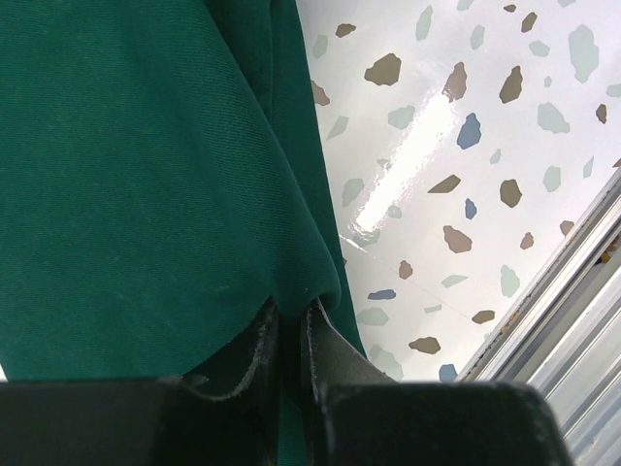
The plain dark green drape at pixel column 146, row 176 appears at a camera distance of 18.5cm.
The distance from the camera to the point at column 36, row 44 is 17.3cm.
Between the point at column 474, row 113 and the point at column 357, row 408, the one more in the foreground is the point at column 357, row 408.
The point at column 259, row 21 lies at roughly 17.3cm from the camera.
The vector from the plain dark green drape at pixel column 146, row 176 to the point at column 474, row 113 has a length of 17.4cm.
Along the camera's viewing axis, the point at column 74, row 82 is 17.6cm out.
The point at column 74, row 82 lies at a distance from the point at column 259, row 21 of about 9.2cm.
